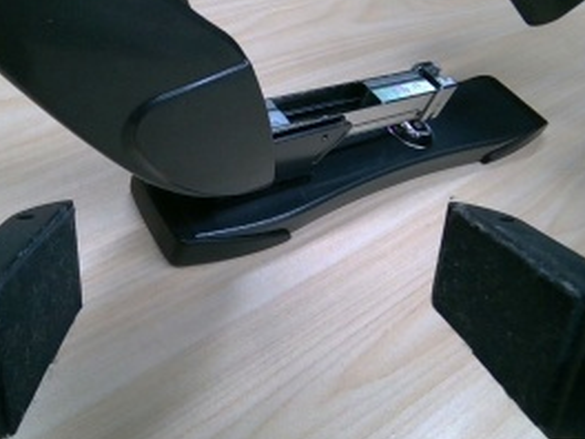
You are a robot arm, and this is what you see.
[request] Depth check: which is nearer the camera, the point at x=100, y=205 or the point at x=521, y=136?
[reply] point at x=100, y=205
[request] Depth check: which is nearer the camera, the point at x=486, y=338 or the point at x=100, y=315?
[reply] point at x=486, y=338
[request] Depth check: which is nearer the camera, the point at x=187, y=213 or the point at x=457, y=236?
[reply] point at x=457, y=236
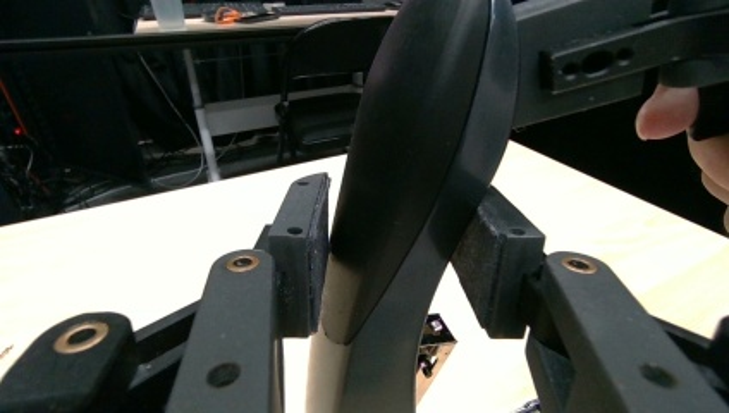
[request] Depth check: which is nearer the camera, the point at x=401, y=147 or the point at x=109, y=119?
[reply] point at x=401, y=147
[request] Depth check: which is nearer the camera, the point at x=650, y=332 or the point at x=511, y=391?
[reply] point at x=650, y=332
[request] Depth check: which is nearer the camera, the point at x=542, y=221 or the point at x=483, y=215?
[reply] point at x=483, y=215
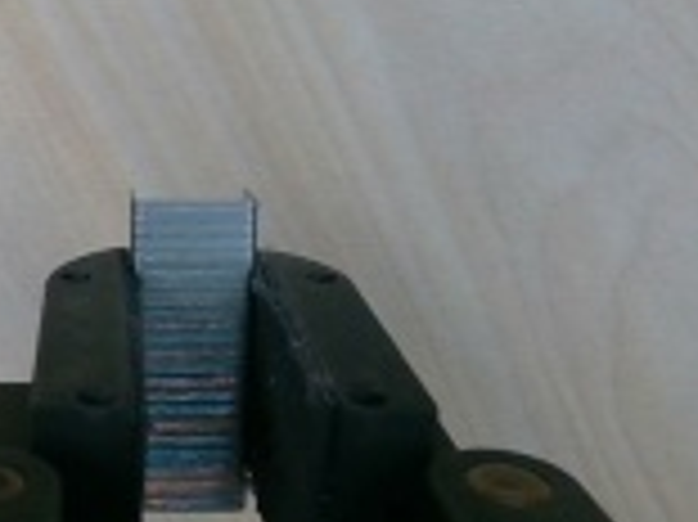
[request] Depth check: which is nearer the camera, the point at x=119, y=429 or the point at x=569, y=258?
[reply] point at x=119, y=429
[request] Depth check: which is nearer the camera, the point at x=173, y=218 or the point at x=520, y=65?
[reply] point at x=173, y=218
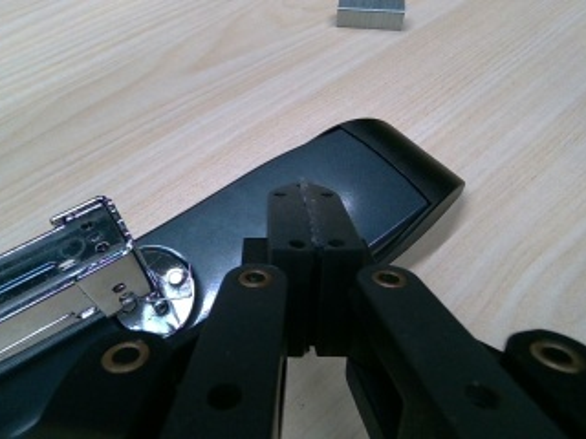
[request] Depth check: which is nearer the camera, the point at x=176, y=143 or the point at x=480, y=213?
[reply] point at x=480, y=213
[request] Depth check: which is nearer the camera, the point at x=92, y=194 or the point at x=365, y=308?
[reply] point at x=365, y=308
